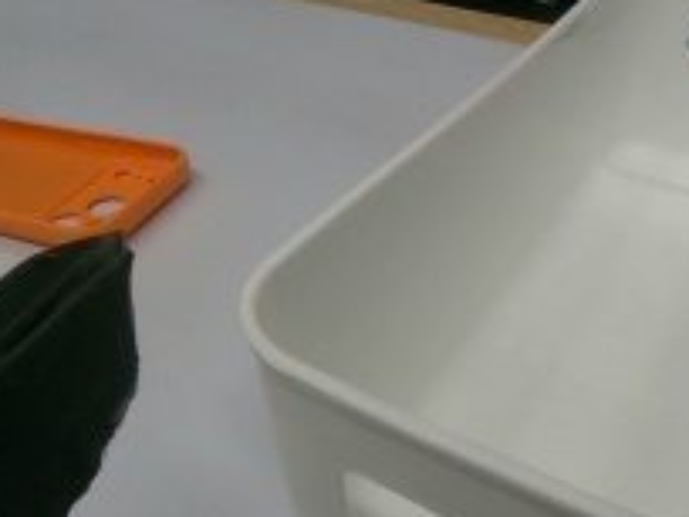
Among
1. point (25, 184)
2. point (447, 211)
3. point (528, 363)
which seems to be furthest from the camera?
point (25, 184)

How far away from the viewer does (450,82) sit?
0.429 m

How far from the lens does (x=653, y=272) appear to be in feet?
0.926

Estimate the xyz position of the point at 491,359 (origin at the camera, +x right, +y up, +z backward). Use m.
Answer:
(0.050, -0.034, -0.250)

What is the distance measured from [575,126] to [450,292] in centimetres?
10.7

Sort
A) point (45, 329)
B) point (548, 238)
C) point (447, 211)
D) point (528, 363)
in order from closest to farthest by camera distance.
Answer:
point (45, 329) < point (447, 211) < point (528, 363) < point (548, 238)

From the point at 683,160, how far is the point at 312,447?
0.266 meters

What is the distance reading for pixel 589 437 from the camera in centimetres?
22.4

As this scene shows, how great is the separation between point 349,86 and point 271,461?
26.5cm

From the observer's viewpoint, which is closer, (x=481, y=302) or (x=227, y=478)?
(x=227, y=478)

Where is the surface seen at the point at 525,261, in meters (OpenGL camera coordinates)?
(0.069, -0.001, -0.278)

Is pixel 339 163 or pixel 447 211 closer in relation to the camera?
pixel 447 211

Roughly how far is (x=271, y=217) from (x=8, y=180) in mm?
134

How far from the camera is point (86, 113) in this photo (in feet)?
1.364

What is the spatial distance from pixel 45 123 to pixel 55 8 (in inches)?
9.11

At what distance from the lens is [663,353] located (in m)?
0.248

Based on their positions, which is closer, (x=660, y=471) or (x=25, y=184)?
(x=660, y=471)

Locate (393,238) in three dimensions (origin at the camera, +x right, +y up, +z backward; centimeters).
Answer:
(1.2, 0.5, -18.2)

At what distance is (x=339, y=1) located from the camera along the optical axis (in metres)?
0.607

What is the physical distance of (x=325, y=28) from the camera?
19.95 inches

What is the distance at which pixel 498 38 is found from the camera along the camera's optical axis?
52.6 cm

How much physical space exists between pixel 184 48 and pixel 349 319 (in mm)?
364

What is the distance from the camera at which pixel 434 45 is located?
1.571 feet
